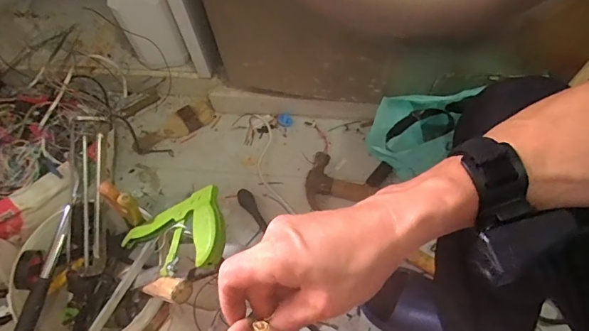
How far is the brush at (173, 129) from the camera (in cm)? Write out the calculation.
Edge pixels: (133, 149), (211, 106)
Physical size across the view: about 19.0 cm
Size in the image = sqrt((211 - 133)^2 + (149 - 106)^2) = 89 px
Focal length: about 420 px
Depth = focal length * physical size / size in the image = 420 * 19.0 / 89 = 89.7 cm
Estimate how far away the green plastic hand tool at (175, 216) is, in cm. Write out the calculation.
Edge pixels: (121, 244), (218, 188)
Physical size across the view: about 15.4 cm
Size in the image = sqrt((218 - 121)^2 + (244 - 188)^2) = 112 px
Depth = focal length * physical size / size in the image = 420 * 15.4 / 112 = 57.8 cm
